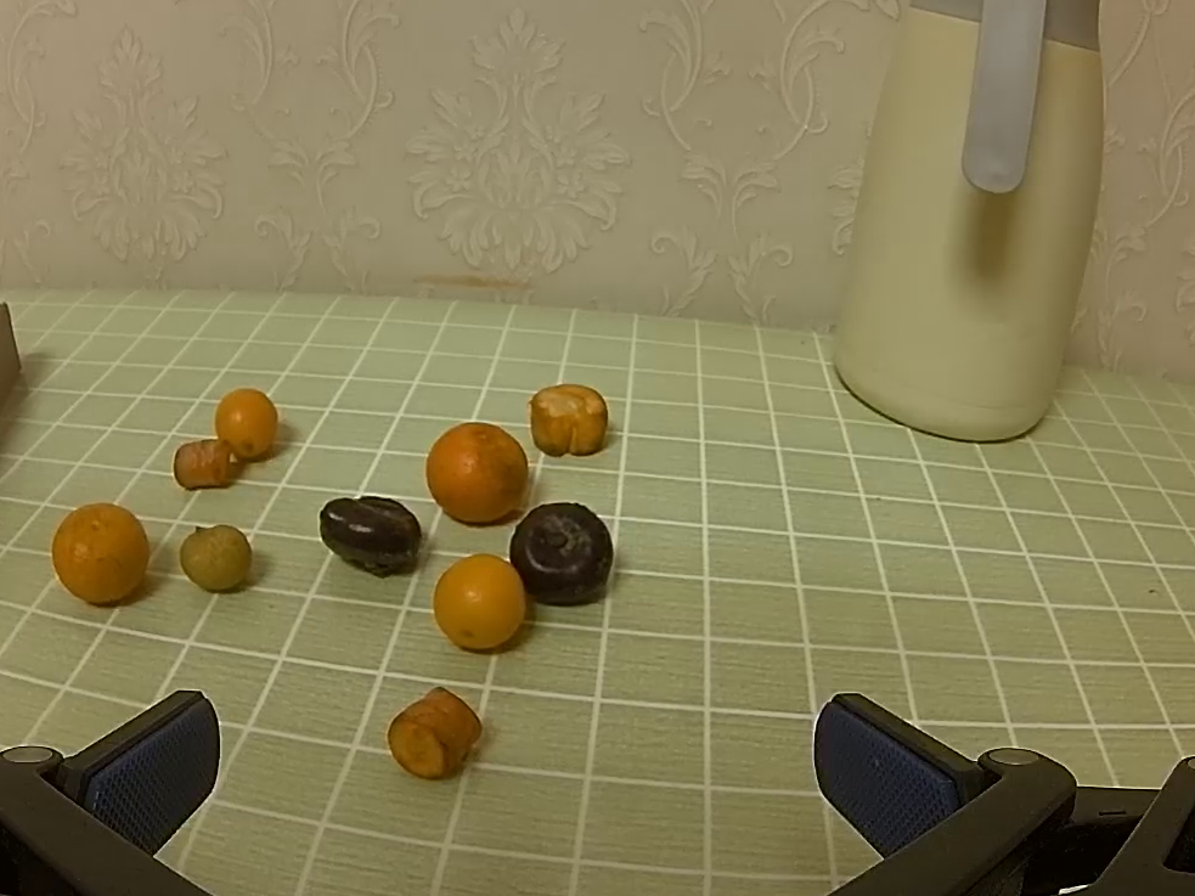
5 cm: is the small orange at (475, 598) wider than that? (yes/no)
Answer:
no
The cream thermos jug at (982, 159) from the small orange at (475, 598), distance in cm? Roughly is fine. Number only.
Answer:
27
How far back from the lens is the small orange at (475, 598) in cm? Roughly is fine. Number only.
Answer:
32
